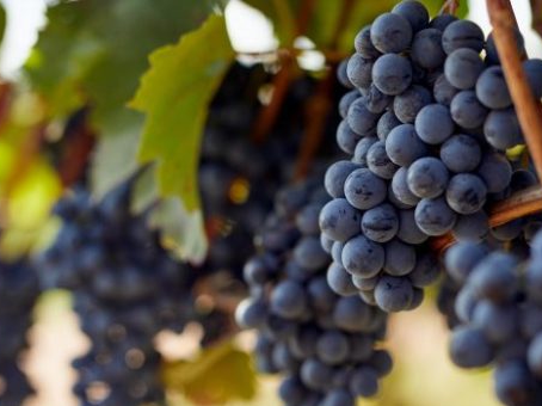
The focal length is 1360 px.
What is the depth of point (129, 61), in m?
0.618
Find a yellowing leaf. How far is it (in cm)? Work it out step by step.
Location: (213, 376)
Edges: (162, 379), (254, 374)
Span in pixels = sqrt((254 - 162)^2 + (379 - 374)^2) = 92 px
Actual span: about 4.9 cm
Distance from the camera = focal length * actual span / span in pixels = 1360 * 4.9 / 92 = 72.4 cm
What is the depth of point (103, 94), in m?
0.622
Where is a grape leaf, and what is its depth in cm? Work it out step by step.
Location: (182, 117)
Edges: (179, 253), (210, 17)
Span in pixels = sqrt((210 - 179)^2 + (253 - 17)^2) = 238 px
Actual span: about 9.7 cm
Distance from the camera = focal length * actual span / span in pixels = 1360 * 9.7 / 238 = 55.4 cm
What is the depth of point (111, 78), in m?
0.621
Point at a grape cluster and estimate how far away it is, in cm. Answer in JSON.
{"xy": [310, 318], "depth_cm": 51.8}
